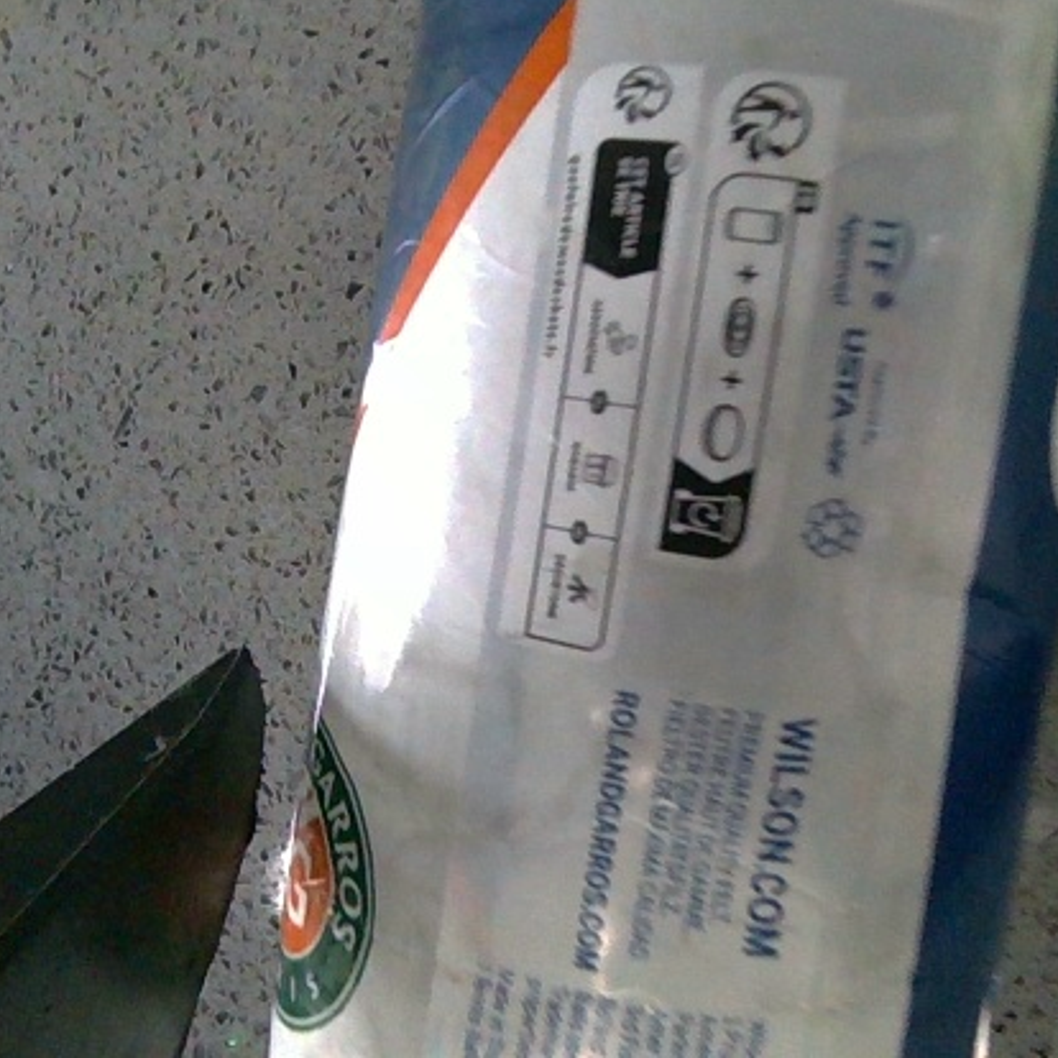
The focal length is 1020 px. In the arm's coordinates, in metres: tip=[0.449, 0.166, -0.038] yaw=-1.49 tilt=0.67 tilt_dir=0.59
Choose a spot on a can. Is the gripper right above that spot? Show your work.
Can: pixel (709, 502)
Going straight down, the gripper lands at: (668, 685)
Offset right in the image ≈ 0.010 m
Offset up in the image ≈ 0.017 m
Image right, in the arm's axes = (cos(yaw), sin(yaw)) = (cos(-1.49), sin(-1.49)) = (0.081, -0.997)
Image up, in the arm's axes = (-sin(yaw), cos(yaw)) = (0.997, 0.081)
Move = offset right × image right + offset up × image up = 0.010 × (0.081, -0.997) + 0.017 × (0.997, 0.081) = (0.018, -0.009) m
New position = tip + move = (0.449, 0.166) + (0.018, -0.009) = (0.467, 0.157) m
Length of the move = √(0.018² + (-0.009)²) = 0.02012 m
Lined up (within 0.02 m)? 0.02012 ≥ 0.02, so no
